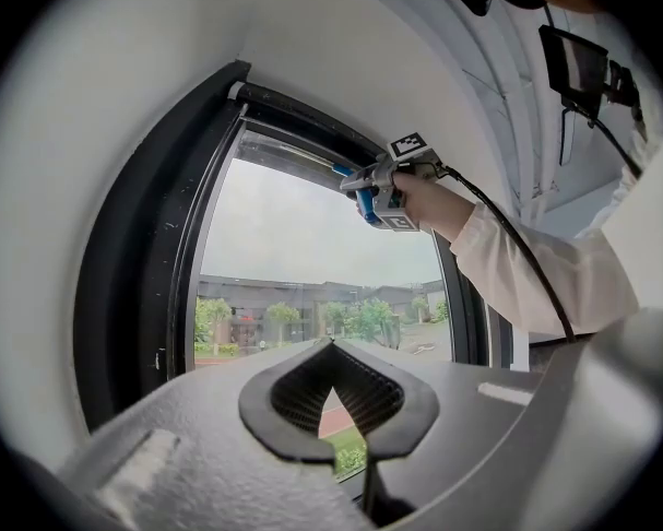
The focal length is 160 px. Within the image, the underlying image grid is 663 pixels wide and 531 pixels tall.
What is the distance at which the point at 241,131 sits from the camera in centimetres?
24.5

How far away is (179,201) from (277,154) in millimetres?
281

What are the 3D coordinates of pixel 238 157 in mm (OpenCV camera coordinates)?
(-193, -223, 278)

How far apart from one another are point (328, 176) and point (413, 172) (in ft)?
0.773

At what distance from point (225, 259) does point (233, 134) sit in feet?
0.682

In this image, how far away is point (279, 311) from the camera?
11.19 inches

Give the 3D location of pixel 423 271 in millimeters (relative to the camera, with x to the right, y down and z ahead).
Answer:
(336, 23, 561)

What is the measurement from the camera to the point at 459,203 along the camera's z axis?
19.0cm

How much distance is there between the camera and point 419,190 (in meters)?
0.215

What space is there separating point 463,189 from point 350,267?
71.3cm

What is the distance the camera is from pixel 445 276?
0.604m

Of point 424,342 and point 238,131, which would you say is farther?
point 424,342

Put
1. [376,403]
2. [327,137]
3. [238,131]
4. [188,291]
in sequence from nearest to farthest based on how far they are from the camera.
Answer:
[376,403] < [188,291] < [238,131] < [327,137]

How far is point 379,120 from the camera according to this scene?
1.182ft

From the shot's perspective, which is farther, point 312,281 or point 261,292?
point 312,281

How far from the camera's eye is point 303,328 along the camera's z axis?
0.303 meters

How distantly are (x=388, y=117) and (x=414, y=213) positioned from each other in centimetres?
35.0

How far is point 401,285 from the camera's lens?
18.80 inches

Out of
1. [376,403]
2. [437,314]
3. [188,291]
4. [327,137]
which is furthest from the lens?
[437,314]

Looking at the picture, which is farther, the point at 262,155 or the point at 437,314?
the point at 437,314

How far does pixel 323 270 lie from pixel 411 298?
1.055 ft

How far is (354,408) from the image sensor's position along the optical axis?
80 mm

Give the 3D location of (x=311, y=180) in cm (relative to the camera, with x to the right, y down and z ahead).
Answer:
(-4.8, -20.6, 37.2)
